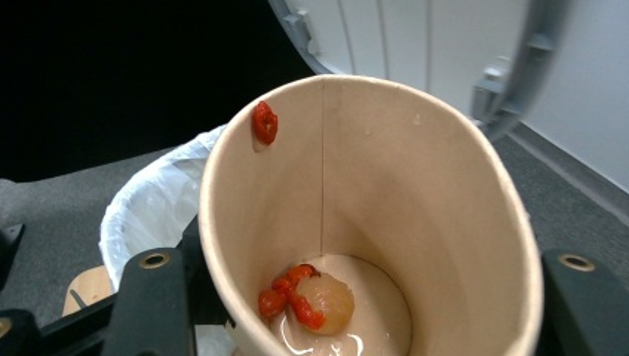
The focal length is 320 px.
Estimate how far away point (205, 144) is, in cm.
25.3
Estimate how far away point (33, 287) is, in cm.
108.4
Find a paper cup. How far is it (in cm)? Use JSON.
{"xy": [376, 184], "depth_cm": 14.1}
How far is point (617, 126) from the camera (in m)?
1.171
